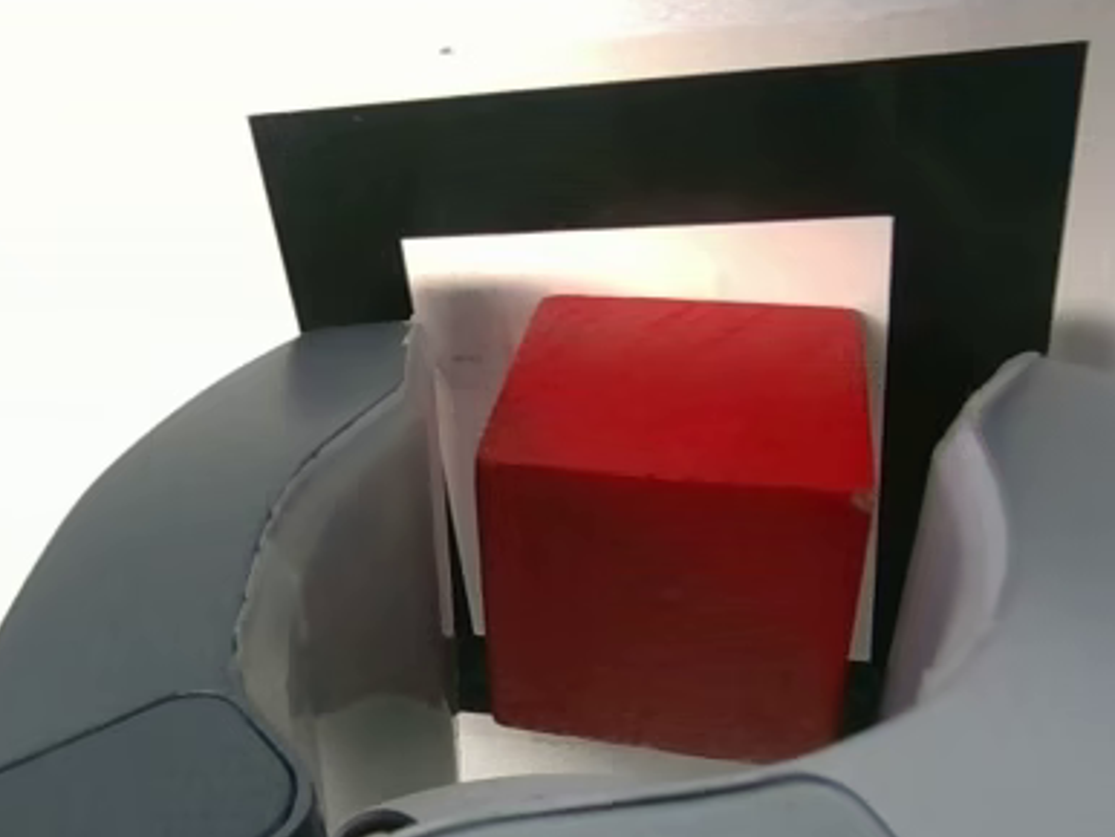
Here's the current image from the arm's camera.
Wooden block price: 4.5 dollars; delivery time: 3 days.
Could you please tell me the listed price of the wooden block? The wooden block is listed at 4.5 dollars.
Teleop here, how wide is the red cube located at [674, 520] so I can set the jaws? 3.9 cm
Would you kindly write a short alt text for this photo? A red cube sits between two grey gripper fingers, with a black square outline on a pale surface behind it.
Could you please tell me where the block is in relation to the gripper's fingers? The block is between the two gripper fingers.
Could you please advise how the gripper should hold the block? Grip opposite sides gently but firmly.
